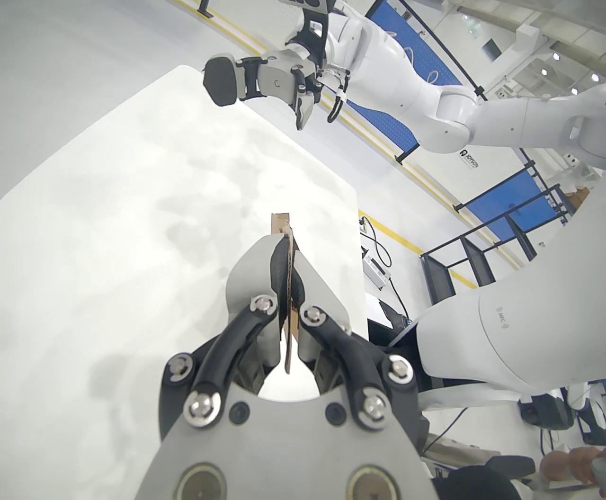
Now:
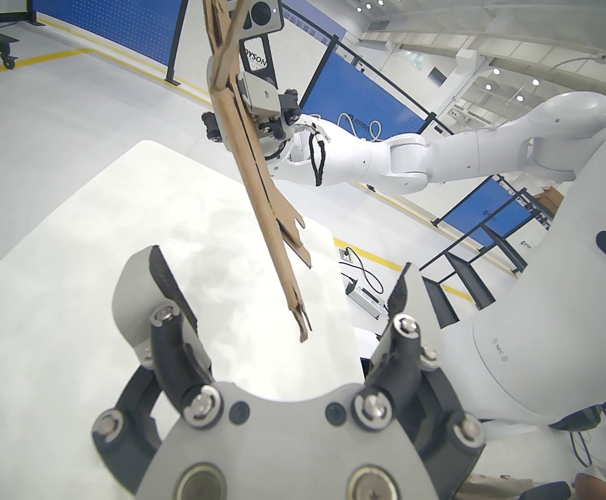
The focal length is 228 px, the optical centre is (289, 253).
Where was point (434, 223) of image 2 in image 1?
[456, 208]
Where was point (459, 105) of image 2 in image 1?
[509, 87]
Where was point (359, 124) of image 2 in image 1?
hidden
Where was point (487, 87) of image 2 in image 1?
[543, 72]
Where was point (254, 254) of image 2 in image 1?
[281, 196]
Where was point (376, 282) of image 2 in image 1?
[386, 256]
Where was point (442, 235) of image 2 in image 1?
[461, 221]
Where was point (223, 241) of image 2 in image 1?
[253, 179]
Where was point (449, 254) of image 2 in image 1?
[465, 239]
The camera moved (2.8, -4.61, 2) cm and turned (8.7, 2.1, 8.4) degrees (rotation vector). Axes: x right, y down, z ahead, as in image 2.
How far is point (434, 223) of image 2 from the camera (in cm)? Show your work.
In image 1: (456, 208)
Lens distortion: small
Corrected for the turn = (456, 208) rotated by (-8.7, -2.1, -8.4) degrees = (434, 222)
Parallax in y = 222 − 223 = -1 px, too small to triangulate
Depth by eye ≈ 372.0 cm
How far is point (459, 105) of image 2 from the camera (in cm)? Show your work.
In image 1: (509, 87)
Lens distortion: too large to triangulate
Depth by eye ≈ 421.5 cm
